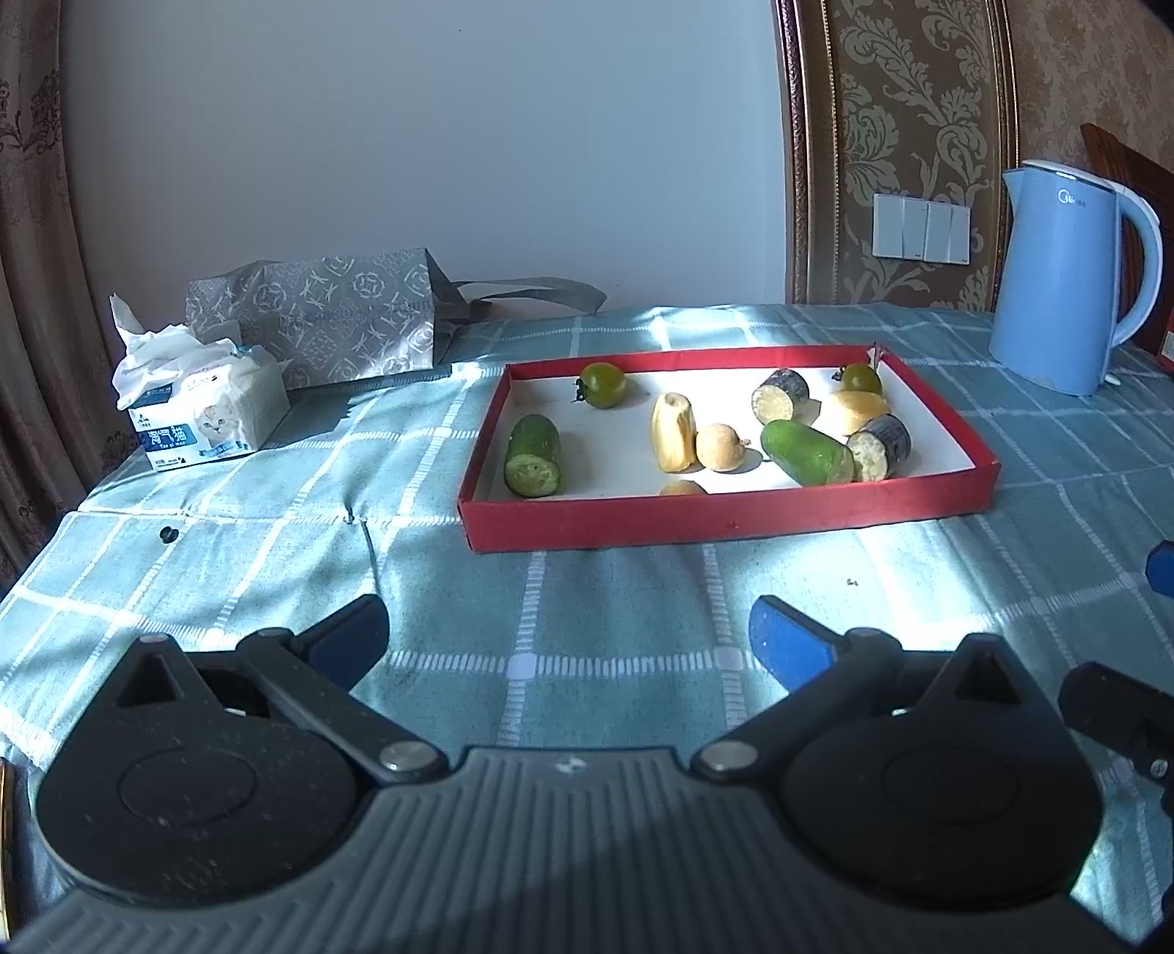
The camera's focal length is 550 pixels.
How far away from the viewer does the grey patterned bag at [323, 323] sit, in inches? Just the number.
19.3

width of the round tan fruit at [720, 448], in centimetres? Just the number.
3.0

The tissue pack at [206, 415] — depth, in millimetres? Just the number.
386

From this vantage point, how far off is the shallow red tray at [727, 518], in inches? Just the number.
10.5

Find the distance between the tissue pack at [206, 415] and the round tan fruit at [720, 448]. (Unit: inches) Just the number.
15.8

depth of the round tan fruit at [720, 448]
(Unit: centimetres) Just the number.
31.6

